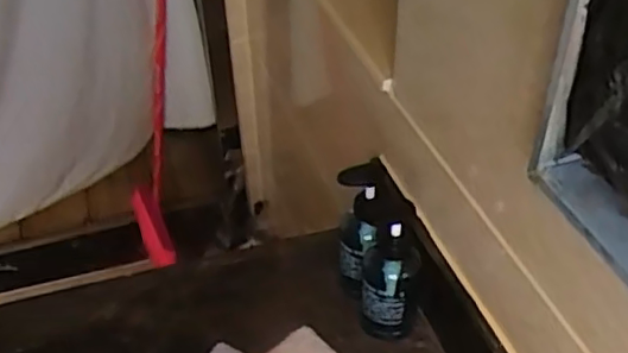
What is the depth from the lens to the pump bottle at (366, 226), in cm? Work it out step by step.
Edge pixels: (355, 165), (358, 294)
Actual size across the line of sight ≈ 14.6 cm
Size in pixels = √((358 − 355)² + (294 − 165)²) = 129 px
Focal length ≈ 710 px
Distance from the camera = focal length × actual size / size in pixels = 710 × 14.6 / 129 = 80.4 cm
